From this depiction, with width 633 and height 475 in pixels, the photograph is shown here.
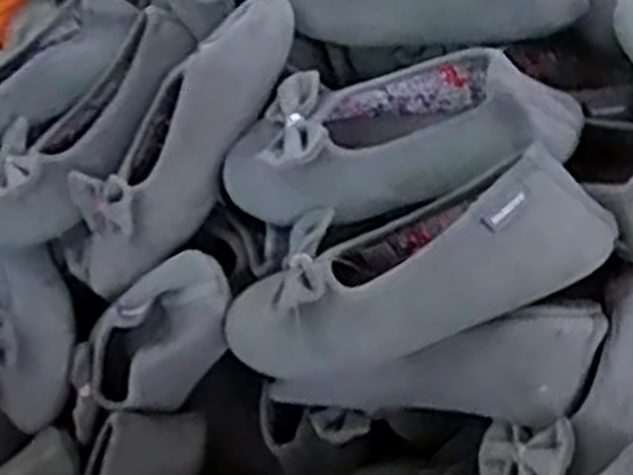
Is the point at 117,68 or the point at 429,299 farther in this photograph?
the point at 117,68

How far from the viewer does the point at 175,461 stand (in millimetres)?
725

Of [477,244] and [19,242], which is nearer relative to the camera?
[477,244]

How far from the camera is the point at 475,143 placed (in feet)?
1.873

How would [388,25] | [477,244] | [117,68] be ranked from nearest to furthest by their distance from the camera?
[477,244] → [388,25] → [117,68]

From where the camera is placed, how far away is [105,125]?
2.497 feet

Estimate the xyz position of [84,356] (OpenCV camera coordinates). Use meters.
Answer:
(-0.164, 0.085, 0.762)

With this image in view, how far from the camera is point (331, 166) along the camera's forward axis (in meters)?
0.615

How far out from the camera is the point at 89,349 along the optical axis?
759 millimetres

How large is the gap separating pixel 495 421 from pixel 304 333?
0.122 metres

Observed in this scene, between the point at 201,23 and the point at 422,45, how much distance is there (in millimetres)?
167

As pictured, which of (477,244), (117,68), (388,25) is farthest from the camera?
(117,68)

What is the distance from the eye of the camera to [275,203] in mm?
630

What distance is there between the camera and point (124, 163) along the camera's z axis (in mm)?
736

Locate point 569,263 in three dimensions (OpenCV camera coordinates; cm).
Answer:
(13.8, 1.5, 51.4)

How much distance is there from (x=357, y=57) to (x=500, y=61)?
0.536 feet

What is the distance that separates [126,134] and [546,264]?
1.177ft

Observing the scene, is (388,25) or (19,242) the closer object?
(388,25)

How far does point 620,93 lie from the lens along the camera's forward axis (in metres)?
0.629

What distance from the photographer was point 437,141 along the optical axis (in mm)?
588

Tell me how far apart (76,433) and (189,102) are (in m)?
0.254

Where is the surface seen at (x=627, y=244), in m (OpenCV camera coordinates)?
(0.173, 0.005, 0.519)

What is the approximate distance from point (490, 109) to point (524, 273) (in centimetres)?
10.4
